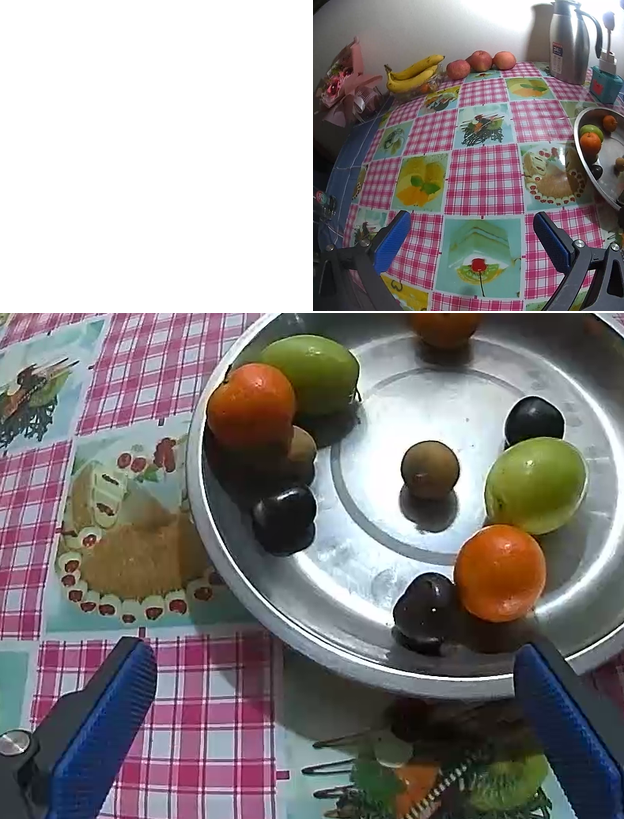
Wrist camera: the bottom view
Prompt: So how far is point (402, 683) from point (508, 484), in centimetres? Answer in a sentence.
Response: distance from point (402, 683) to point (508, 484) is roughly 8.7 centimetres

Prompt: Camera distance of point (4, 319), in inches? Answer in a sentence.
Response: Point (4, 319) sits 13.5 inches from the camera.

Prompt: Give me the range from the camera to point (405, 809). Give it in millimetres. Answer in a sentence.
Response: Measured from the camera, point (405, 809) is 156 millimetres away.

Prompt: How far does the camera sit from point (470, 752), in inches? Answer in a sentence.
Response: The z-distance from the camera to point (470, 752) is 6.4 inches.

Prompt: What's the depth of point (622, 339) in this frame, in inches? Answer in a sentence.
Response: Relative to the camera, point (622, 339) sits at a depth of 7.6 inches.

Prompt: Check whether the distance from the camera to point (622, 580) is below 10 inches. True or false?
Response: true

